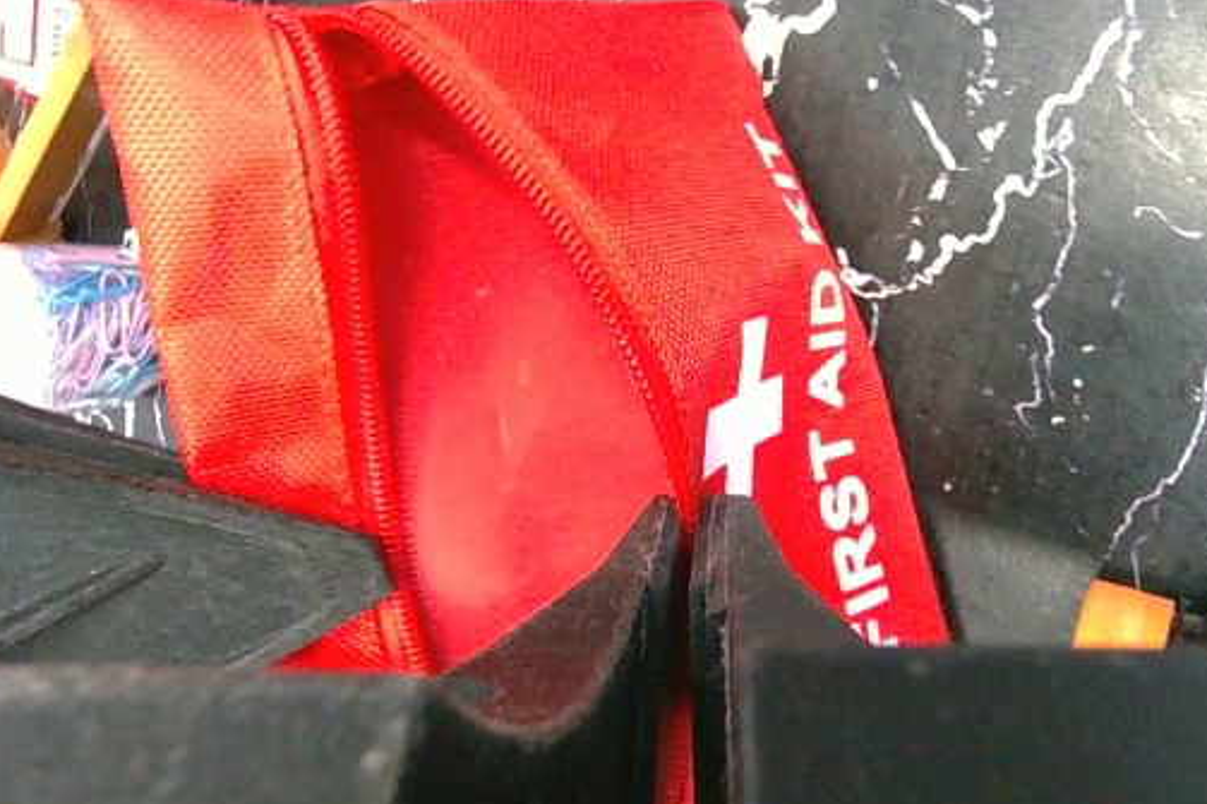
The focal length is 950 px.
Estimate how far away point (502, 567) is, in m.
0.169
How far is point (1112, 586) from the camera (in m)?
0.186
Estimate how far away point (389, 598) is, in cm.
16.1
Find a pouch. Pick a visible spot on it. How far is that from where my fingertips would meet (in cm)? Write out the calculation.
Where the fingertips would meet: pixel (694, 514), depth ≈ 14.9 cm
Pouch: pixel (493, 279), depth ≈ 15.4 cm
Ahead = object depth - fingertip depth = 15.4 - 14.9 = 0.5 cm
Right of the fingertips ≈ -3.3 cm
Down from the fingertips ≈ -3.8 cm
Straight-line distance = √(ahead² + right² + down²) = √(0.5² + (-3.3)² + (-3.8)²) = 5.1 cm
